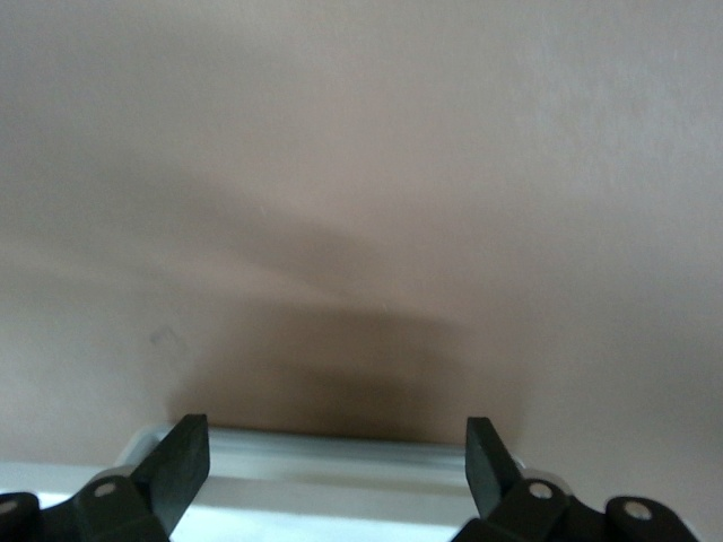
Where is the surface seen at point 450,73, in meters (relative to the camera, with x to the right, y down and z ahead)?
(0.043, -0.103, 0.222)

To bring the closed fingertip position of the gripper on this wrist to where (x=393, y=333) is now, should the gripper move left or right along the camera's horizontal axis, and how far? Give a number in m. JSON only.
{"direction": "right", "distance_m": 0.029}

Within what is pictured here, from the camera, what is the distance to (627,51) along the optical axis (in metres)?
0.21

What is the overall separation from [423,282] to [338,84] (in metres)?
0.12

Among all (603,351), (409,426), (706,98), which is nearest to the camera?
(706,98)

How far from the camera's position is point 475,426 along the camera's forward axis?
14.1 centimetres

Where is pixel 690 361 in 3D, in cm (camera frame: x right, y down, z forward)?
(21.5, 5.7, 28.7)

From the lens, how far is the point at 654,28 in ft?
0.69

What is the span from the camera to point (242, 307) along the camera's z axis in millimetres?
287

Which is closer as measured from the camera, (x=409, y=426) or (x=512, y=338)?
(x=512, y=338)

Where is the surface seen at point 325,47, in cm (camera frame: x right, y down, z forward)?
(-2.0, -11.6, 22.1)

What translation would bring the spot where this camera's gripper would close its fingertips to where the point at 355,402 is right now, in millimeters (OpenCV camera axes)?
(3, 29, 152)

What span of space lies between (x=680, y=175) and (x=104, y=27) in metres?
0.31

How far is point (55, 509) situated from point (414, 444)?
10.26 inches

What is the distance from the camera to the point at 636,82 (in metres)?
0.22

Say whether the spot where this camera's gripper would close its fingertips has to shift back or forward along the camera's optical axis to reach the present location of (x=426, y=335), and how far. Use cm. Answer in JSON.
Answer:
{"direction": "forward", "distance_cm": 12.5}

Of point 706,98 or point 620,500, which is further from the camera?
point 706,98

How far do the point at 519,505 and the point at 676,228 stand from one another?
0.22 meters

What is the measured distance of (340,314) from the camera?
28.6 centimetres

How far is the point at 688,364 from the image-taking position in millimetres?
287

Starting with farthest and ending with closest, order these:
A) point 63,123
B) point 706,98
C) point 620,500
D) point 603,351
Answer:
point 603,351, point 63,123, point 706,98, point 620,500

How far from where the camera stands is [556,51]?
0.21 meters

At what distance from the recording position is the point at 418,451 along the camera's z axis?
1.057ft

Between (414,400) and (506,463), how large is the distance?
19.8 centimetres

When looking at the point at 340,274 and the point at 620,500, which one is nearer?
the point at 620,500

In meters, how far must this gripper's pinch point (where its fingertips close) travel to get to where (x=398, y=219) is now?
0.14

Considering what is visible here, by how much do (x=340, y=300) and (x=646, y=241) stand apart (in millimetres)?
186
